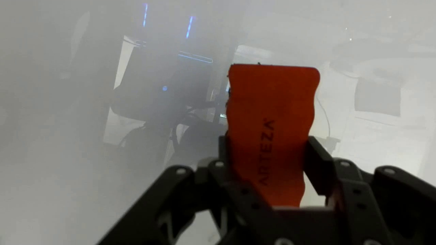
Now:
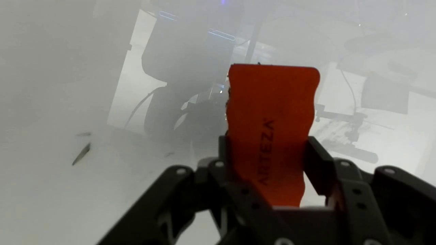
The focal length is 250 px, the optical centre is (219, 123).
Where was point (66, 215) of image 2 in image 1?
out of view
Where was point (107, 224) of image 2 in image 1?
out of view
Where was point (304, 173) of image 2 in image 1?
on the gripper
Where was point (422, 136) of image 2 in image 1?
hidden
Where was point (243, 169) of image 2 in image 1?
moved
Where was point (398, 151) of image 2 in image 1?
hidden
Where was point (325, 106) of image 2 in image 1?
hidden
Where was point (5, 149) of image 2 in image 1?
out of view
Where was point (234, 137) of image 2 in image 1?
on the gripper
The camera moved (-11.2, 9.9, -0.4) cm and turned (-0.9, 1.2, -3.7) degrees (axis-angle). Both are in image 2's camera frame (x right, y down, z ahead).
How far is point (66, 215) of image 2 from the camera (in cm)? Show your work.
Match in image 1: out of view, so can't triangulate
Depth: about 28.4 cm
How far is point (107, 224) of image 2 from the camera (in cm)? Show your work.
Match in image 1: out of view, so can't triangulate
Depth: about 28.6 cm
